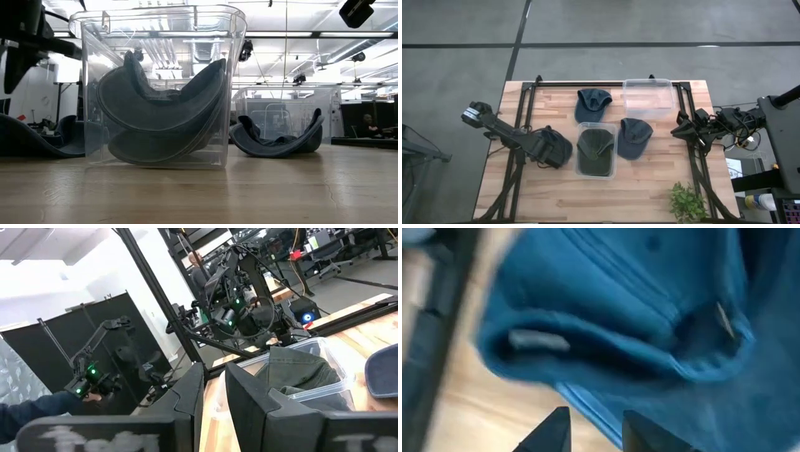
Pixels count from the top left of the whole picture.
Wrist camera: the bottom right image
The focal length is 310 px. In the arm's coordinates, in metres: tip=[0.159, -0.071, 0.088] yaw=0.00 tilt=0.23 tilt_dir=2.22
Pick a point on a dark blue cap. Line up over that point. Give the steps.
Dark blue cap: pixel (664, 309)
Where the gripper would land: (606, 382)
Gap right in the picture ≈ 0.033 m
Gap up in the picture ≈ 0.041 m
Picture right, in the arm's axes = (cos(yaw), sin(yaw)) = (cos(0.00), sin(0.00)) = (1.000, 0.000)
Picture up, in the arm's axes = (-sin(yaw), cos(yaw)) = (0.000, 1.000)
Move = gap right · picture right + gap up · picture up = 0.033 · (1.000, 0.000) + 0.041 · (0.000, 1.000) = (0.033, 0.041) m
Target = tip + move = (0.159, -0.071) + (0.033, 0.041) = (0.192, -0.030) m
Length of the move = √(0.033² + 0.041²) = 0.053 m
Lined up to begin with (within 0.02 m)? 0.053 ≥ 0.02, so no
